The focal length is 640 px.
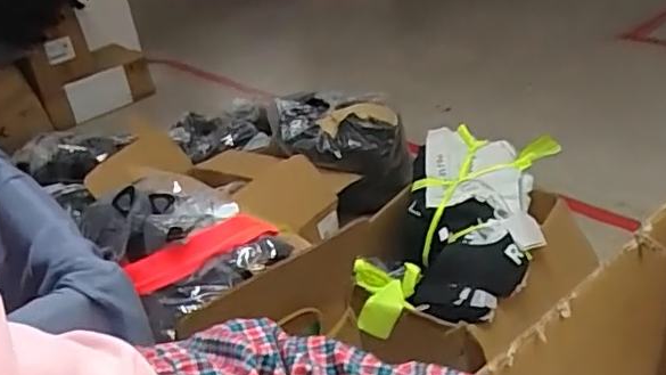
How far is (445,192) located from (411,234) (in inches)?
4.99

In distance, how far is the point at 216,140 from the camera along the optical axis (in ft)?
7.303

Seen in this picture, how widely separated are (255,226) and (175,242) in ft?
0.529

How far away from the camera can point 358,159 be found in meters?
1.777

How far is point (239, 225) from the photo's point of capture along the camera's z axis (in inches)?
41.11

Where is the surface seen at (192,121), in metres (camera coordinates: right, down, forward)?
(-0.503, -0.237, 2.308)

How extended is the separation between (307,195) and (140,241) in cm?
78.3

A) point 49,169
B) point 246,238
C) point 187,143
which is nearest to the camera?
point 246,238

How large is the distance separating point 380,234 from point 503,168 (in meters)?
0.325

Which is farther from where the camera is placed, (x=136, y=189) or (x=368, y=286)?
(x=368, y=286)

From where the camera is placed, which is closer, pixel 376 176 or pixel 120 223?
pixel 120 223

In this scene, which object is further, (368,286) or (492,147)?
(492,147)

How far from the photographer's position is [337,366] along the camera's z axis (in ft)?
1.036

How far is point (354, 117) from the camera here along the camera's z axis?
1.766m

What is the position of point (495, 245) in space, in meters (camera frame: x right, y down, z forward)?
(0.332, 0.118, 1.314)

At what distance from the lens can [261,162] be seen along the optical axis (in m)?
1.801

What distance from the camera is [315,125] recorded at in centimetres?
184.7

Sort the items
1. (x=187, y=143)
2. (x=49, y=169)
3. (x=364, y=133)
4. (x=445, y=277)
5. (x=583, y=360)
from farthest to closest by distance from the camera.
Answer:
(x=187, y=143)
(x=49, y=169)
(x=364, y=133)
(x=445, y=277)
(x=583, y=360)

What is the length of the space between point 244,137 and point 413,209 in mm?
867

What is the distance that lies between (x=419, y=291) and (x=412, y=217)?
0.769ft

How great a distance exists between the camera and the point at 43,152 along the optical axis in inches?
75.82

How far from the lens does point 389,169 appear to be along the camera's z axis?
5.906 ft

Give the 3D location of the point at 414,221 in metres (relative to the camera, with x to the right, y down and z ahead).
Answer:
(0.193, 0.080, 1.514)
